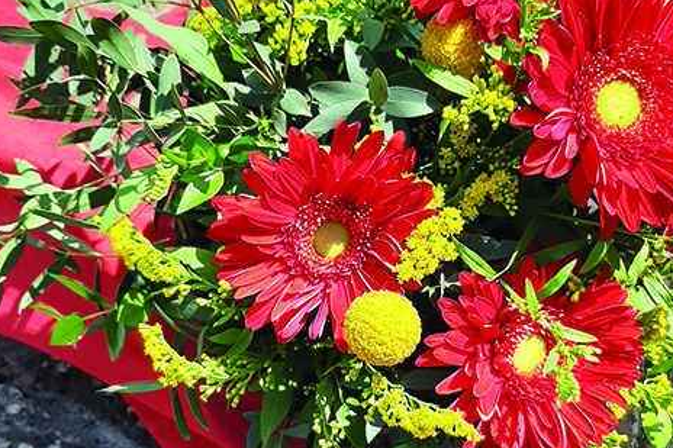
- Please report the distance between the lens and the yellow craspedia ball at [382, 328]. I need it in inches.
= 16.8
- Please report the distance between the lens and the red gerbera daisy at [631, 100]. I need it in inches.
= 17.7
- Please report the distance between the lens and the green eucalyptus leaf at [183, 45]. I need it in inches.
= 18.3
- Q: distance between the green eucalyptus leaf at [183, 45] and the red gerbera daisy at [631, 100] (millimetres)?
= 187
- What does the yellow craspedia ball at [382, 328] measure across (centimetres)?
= 3.0
